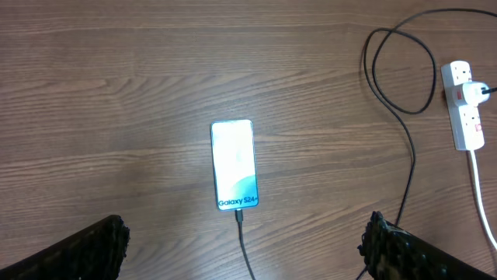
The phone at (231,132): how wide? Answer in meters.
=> Best guess: 0.074 m.
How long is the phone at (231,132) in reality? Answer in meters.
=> I'd guess 0.157 m.
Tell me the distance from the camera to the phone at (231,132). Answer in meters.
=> I'd estimate 0.456 m.
